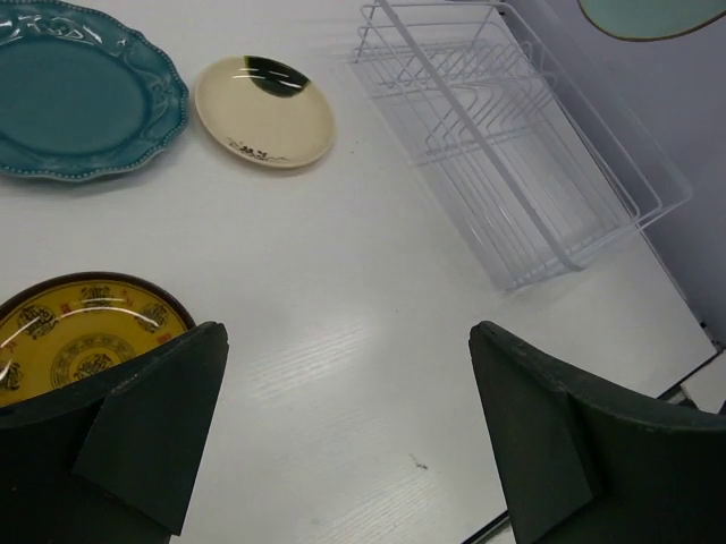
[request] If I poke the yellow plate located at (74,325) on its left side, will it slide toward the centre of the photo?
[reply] Yes.
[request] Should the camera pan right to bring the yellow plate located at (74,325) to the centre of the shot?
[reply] No.
